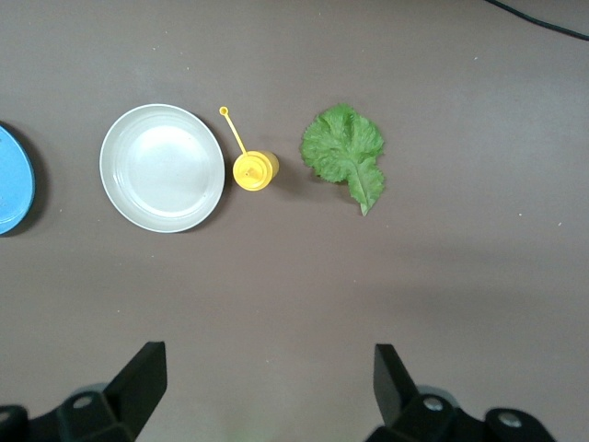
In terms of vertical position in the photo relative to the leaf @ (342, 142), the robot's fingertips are further down.
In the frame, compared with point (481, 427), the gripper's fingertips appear higher.
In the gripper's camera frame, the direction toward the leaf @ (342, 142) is up.
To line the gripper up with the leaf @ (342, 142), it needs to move 8.4cm to the right.
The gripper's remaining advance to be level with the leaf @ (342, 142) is 39.5cm.
